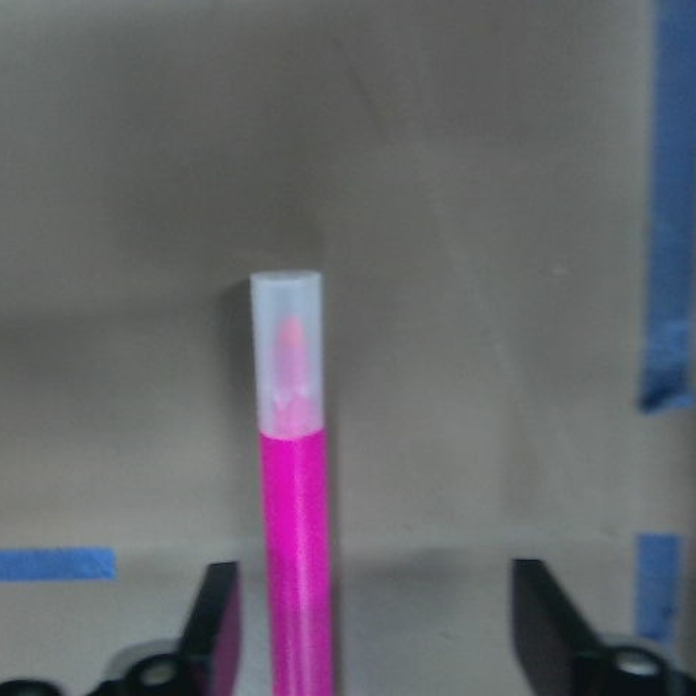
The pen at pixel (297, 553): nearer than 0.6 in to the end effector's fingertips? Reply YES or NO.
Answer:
NO
